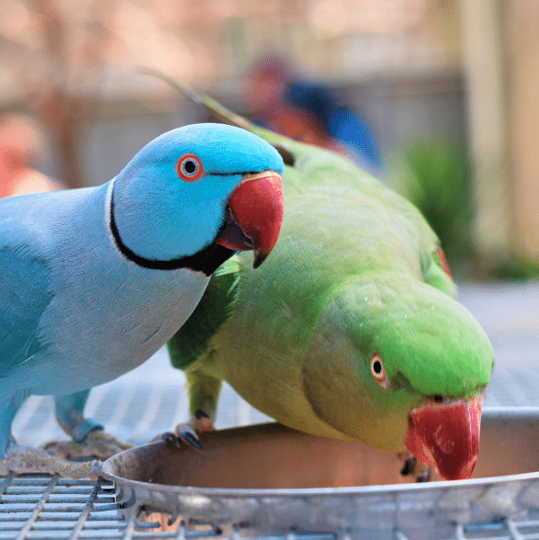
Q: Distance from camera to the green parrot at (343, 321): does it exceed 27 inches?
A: Nope
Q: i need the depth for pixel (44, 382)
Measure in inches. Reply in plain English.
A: Maybe 14.1 inches.
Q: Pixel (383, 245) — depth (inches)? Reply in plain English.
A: I'd say 14.1 inches.
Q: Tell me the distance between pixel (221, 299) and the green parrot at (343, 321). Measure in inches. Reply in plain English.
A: Around 2.1 inches, point to point.
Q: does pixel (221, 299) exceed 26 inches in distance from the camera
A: Nope
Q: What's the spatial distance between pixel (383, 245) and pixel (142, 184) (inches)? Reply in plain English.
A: Close to 3.3 inches.
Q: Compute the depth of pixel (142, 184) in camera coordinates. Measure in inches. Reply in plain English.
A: That's 12.9 inches.
